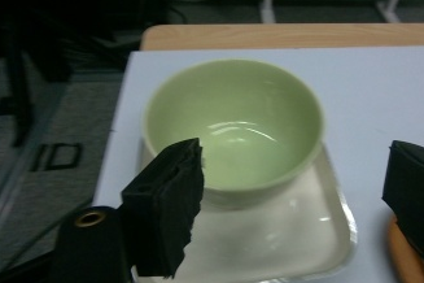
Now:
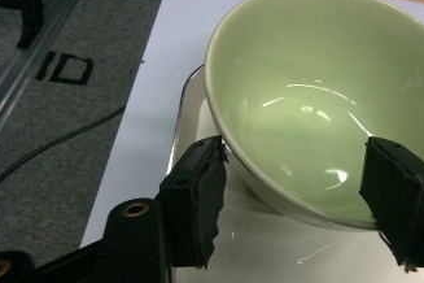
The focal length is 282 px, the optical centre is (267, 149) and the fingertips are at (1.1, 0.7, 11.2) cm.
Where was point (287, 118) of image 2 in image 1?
[217, 149]
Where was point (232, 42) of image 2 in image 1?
[160, 108]
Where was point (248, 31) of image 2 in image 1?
[170, 100]
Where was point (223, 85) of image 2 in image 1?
[159, 134]
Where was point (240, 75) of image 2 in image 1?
[173, 128]
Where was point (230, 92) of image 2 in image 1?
[166, 139]
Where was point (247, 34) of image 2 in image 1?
[170, 102]
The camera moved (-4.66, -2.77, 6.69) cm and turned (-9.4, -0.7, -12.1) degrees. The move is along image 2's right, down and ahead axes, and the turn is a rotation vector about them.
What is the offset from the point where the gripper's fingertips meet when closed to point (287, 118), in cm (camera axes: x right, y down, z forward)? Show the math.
Same point in image 1: (217, 149)
Lens distortion: small
Corrected for the turn = (217, 149) rotated by (9.4, 0.7, 12.1) degrees = (226, 92)
Parallax in x = 226 - 287 = -61 px
Pixels from centre = 226 - 267 = -41 px
Depth = (focal length × move right - pixels from centre × move ahead) / parallax = (282 × (-4.66) - (-41) × 6.69) / (-61) = (-1314.12 - (-274.29)) / (-61) = -1039.83 / (-61) = 17.0 cm
Right of the camera = (x - centre x) × depth / focal length = (287 - 267) × 17.0 / 282 = 1.2 cm
Down from the camera = (y - centre y) × depth / focal length = (118 - 149) × 17.0 / 282 = -1.9 cm
From the fingertips = (right, down, depth) - fingertips = (1.2, -1.9, 17.0) - (1.1, 0.7, 11.2) = (0.1, -2.6, 5.8) cm
Is that point where the fingertips would close? no
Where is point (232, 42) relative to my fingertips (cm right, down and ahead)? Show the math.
Same point in image 1: (160, 108)
Lens distortion: small
Corrected for the turn = (160, 108) rotated by (9.4, 0.7, 12.1) degrees = (176, 37)
Parallax in x = 176 - 232 = -56 px
Pixels from centre = 176 - 267 = -91 px
Depth = (focal length × move right - pixels from centre × move ahead) / parallax = (282 × (-4.66) - (-91) × 6.69) / (-56) = (-1314.12 - (-608.79)) / (-56) = -705.33 / (-56) = 12.6 cm
Right of the camera = (x - centre x) × depth / focal length = (232 - 267) × 12.6 / 282 = -1.6 cm
Down from the camera = (y - centre y) × depth / focal length = (42 - 149) × 12.6 / 282 = -4.8 cm
From the fingertips = (right, down, depth) - fingertips = (-1.6, -4.8, 12.6) - (1.1, 0.7, 11.2) = (-2.7, -5.5, 1.4) cm
Is that point where the fingertips would close? no
